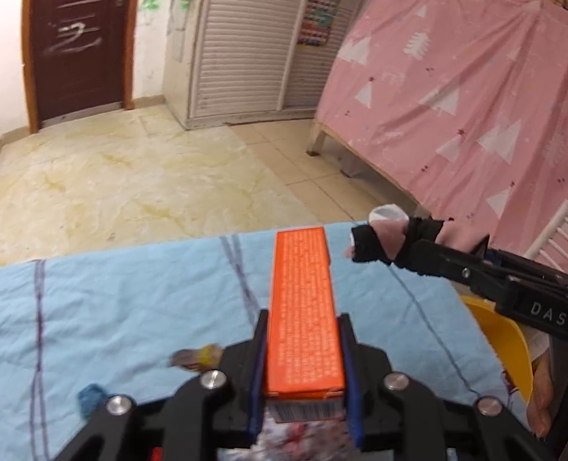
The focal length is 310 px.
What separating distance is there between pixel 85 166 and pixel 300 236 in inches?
74.45

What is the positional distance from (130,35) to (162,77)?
0.491 m

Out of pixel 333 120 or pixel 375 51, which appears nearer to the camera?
pixel 375 51

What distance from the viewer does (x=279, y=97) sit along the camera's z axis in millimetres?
2285

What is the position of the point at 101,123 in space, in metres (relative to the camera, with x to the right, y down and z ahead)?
(-1.370, -0.815, 1.945)

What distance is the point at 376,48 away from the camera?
1469 mm

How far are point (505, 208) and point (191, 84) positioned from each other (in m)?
1.921

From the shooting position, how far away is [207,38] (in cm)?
163.7

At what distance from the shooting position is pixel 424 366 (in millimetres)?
250

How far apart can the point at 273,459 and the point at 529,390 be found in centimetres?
46.5

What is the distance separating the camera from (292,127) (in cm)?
235.3

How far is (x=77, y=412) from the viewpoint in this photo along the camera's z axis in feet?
0.530

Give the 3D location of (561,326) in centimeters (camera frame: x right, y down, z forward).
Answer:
(12.9, 4.3, 9.7)

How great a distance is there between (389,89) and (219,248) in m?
1.533

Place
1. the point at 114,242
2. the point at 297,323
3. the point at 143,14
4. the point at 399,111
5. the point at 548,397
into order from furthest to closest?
the point at 143,14, the point at 399,111, the point at 114,242, the point at 548,397, the point at 297,323

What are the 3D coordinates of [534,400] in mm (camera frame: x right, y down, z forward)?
(172, 115, 137)

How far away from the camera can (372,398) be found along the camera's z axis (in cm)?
7.0

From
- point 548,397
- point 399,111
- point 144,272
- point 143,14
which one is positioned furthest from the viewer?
point 143,14

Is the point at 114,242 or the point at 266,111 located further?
the point at 266,111

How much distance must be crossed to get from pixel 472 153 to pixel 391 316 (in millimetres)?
1287

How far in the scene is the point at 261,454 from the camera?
0.551 feet

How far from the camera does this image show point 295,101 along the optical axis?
2434mm

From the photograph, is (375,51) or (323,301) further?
(375,51)
